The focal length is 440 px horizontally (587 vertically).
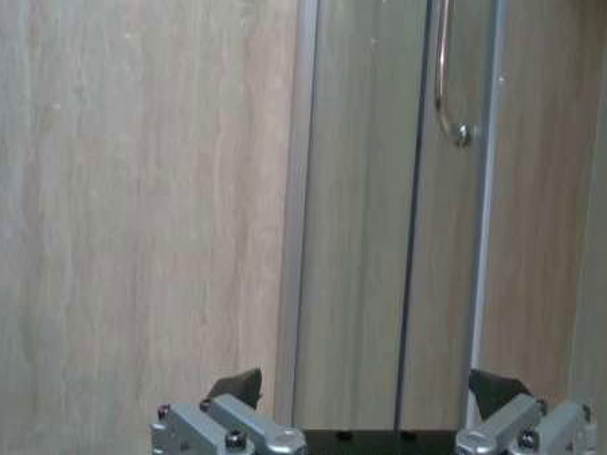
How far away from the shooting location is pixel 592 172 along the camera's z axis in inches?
44.65

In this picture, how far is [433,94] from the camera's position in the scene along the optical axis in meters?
0.49

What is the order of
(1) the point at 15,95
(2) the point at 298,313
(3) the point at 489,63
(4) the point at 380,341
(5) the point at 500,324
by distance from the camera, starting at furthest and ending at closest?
(5) the point at 500,324
(4) the point at 380,341
(2) the point at 298,313
(1) the point at 15,95
(3) the point at 489,63

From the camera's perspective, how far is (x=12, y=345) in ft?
2.43

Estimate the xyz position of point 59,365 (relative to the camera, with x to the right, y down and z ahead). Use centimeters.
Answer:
(-40.1, 17.3, 76.3)

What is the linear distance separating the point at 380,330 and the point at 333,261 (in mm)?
171

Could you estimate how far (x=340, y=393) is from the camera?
36.30 inches

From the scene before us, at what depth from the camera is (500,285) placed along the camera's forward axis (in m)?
1.06

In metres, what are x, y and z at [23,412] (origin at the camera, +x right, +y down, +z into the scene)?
(-0.452, 0.227, 0.753)

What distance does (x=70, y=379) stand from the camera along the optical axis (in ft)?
2.53

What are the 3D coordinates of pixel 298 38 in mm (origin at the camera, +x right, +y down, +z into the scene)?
(-6, -269, 840)

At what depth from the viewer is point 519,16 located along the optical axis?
1.02 m

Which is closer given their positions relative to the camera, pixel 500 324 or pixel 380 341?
pixel 380 341

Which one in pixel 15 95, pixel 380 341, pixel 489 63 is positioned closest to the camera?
pixel 489 63

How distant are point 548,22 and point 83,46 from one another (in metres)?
1.03

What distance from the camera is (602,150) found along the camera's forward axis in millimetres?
1118

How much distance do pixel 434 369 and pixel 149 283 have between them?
64.6 centimetres

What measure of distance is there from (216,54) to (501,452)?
760 mm

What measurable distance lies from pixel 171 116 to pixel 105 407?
397 mm

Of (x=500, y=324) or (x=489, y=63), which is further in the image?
(x=500, y=324)

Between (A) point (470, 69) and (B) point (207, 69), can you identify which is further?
(B) point (207, 69)

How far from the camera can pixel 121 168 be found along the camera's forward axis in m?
0.77

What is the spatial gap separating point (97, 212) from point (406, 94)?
0.60 meters
